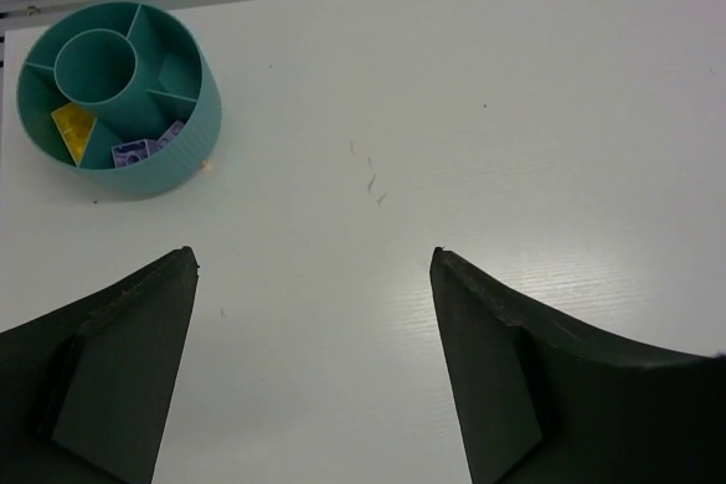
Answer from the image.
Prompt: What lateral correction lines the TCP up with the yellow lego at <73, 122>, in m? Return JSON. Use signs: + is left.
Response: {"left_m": 0.211}

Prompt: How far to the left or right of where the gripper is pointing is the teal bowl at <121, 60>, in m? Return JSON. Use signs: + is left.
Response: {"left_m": 0.167}

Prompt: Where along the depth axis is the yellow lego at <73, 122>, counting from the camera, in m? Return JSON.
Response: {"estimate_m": 0.409}

